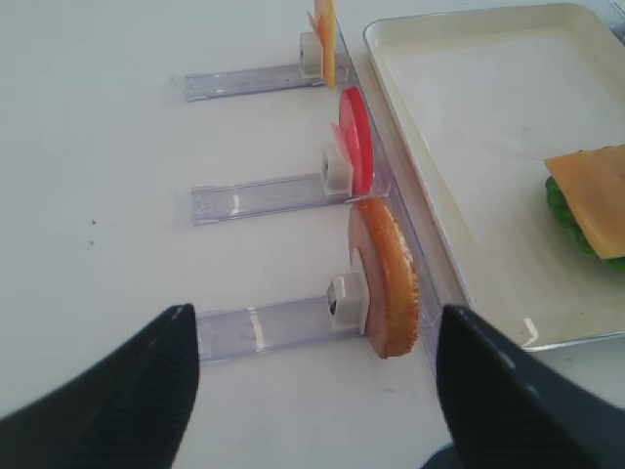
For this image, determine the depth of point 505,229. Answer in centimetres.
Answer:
37.8 cm.
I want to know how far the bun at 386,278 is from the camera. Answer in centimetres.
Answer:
25.8 cm.
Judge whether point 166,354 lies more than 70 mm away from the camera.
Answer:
Yes.
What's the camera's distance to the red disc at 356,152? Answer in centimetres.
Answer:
36.1 cm.
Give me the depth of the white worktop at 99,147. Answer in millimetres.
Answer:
460 mm.
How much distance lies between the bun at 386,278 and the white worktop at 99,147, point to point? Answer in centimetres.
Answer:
33.2 cm.
